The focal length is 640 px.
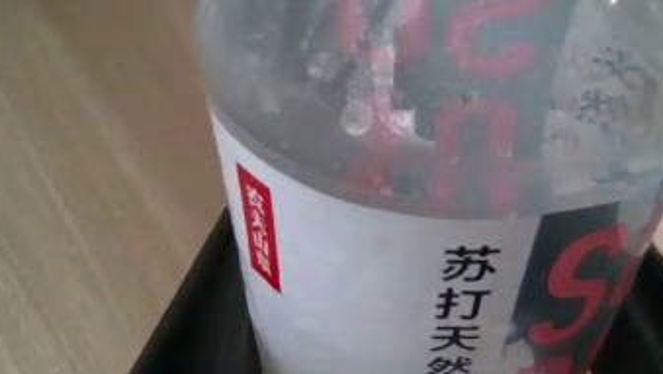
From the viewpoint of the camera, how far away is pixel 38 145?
1.292ft

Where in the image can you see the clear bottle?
(460, 226)

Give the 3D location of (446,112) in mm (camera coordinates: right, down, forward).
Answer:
(11, -7, 61)

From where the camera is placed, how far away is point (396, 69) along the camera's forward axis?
62 mm

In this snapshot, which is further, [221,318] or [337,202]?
[221,318]

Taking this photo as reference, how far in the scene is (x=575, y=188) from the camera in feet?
0.202

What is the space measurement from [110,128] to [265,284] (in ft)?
1.254

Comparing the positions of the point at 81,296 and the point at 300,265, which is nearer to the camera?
the point at 300,265

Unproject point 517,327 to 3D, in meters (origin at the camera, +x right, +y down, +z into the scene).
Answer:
(0.022, 0.017, 0.073)

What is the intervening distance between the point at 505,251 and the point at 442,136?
0.045 feet

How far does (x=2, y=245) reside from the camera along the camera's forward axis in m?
0.353

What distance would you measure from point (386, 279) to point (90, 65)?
1.395ft

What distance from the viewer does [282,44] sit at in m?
0.066

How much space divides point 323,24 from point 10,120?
37.8 cm

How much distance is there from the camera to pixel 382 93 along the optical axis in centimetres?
6.2

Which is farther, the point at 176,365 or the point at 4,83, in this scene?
the point at 4,83

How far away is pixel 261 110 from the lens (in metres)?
0.066

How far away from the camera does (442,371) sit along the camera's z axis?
7.7 centimetres
